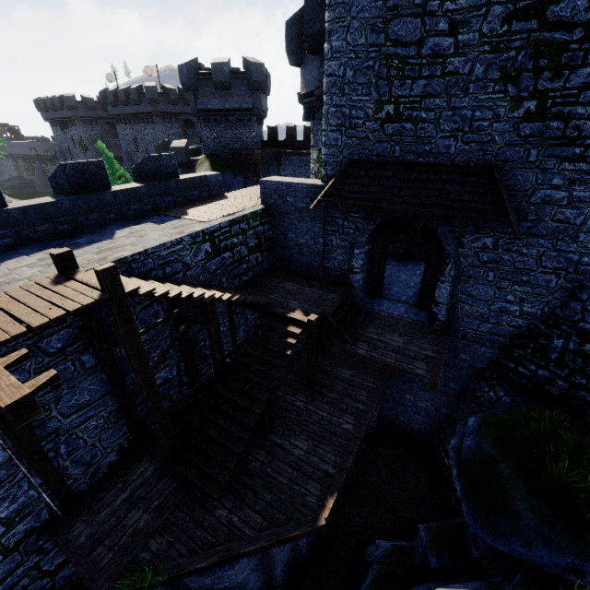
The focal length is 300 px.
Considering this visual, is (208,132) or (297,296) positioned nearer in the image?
(297,296)

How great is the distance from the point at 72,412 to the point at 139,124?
4564 cm

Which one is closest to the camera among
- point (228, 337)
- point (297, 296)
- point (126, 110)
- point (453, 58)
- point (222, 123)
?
point (453, 58)

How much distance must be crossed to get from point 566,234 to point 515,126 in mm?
3234

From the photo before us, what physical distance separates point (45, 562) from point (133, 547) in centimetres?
297

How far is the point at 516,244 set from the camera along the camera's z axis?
8766mm

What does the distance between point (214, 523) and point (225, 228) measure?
28.9 ft

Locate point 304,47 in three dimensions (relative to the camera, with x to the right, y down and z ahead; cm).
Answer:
(49, -1245, 1484)

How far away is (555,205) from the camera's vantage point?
26.1ft

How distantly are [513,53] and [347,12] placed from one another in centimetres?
462

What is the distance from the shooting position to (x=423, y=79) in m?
8.23

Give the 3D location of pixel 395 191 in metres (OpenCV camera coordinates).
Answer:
(3.18, -3.29, 9.37)

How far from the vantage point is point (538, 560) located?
669 cm

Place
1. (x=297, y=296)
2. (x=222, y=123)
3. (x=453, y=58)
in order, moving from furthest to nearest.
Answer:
(x=222, y=123) > (x=297, y=296) > (x=453, y=58)

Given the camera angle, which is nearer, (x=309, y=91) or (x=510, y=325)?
(x=510, y=325)

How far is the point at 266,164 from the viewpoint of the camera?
28.8 meters

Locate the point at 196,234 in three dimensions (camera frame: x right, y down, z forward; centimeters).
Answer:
(-317, -195, 952)

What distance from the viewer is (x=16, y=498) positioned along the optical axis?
22.6 ft

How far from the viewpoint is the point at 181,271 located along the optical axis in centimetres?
934

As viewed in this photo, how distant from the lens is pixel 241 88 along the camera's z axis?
24.5m

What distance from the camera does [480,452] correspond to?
26.5ft

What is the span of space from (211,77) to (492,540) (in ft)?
103

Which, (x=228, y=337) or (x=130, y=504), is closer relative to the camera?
(x=130, y=504)
